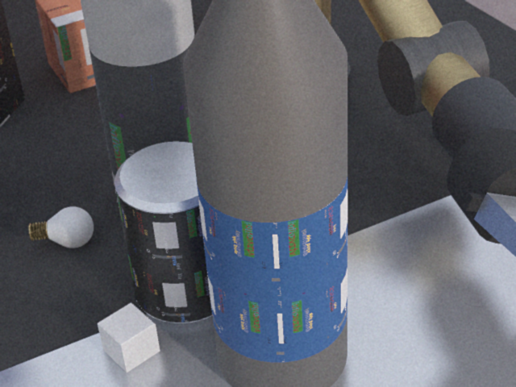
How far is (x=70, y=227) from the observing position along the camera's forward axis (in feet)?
2.52

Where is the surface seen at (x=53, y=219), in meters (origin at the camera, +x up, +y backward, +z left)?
(-0.020, -0.776, 0.155)

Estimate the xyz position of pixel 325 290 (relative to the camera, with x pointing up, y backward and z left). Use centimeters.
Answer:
(-5.8, -61.0, -4.0)

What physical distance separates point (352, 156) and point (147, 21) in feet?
0.81

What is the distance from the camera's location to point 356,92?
0.93 meters

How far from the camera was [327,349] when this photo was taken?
0.64 m

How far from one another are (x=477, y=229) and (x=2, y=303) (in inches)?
13.67

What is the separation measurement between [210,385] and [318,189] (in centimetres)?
18.5

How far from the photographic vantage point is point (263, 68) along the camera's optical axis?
0.51 m

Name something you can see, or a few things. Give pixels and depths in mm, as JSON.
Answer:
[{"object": "bulb", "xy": [65, 228], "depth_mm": 769}, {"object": "block", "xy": [129, 337], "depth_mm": 675}]

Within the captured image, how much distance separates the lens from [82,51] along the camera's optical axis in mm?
938

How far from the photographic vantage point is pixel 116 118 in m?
0.74

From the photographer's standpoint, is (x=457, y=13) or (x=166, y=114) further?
(x=457, y=13)

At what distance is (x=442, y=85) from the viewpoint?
0.74 m

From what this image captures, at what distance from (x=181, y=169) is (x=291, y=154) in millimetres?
158

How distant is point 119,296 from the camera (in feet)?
2.45

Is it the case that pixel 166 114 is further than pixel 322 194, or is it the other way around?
pixel 166 114

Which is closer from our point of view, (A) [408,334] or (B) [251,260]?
(B) [251,260]
